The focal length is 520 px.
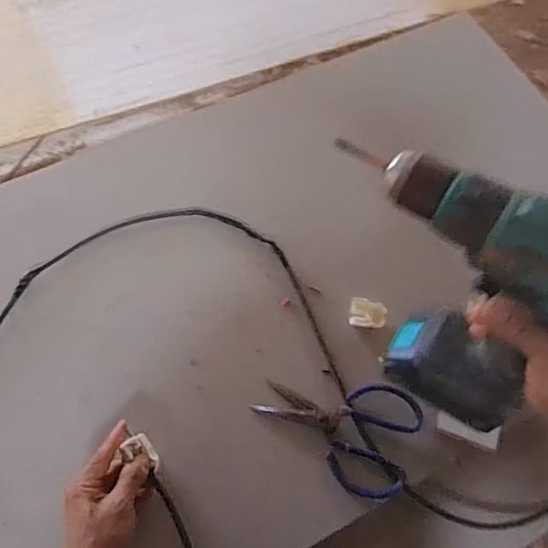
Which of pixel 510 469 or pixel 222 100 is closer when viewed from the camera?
pixel 510 469

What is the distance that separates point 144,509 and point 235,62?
0.72 m

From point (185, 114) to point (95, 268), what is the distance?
349mm

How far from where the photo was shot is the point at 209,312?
663 mm

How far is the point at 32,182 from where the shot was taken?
0.81 meters

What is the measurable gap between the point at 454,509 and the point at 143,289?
1.537 ft

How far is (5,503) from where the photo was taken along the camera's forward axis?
1.842 ft

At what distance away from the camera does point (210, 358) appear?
0.64 m

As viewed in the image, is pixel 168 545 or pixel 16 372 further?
pixel 16 372

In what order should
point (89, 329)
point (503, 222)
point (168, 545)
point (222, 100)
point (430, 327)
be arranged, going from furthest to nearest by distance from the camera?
point (222, 100), point (89, 329), point (168, 545), point (430, 327), point (503, 222)

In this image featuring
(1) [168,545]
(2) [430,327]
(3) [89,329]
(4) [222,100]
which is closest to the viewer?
(2) [430,327]

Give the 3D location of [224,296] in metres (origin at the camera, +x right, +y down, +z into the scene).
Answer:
(-0.064, 0.030, 0.668)

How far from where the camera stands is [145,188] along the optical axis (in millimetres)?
914

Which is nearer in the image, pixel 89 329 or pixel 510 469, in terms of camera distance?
pixel 510 469

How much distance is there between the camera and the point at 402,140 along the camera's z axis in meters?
0.94

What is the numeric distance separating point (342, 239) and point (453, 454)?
1.539ft

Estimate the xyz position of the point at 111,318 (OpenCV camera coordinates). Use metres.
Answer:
(-0.206, 0.057, 0.659)

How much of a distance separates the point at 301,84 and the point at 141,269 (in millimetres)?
462

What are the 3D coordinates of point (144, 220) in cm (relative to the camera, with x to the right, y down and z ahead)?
(-17.4, -7.1, 71.1)

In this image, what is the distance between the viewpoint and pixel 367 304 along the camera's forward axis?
2.207ft

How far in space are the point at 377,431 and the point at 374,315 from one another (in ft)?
0.48

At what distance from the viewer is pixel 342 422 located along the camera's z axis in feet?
1.98

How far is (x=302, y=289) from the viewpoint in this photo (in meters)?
0.68
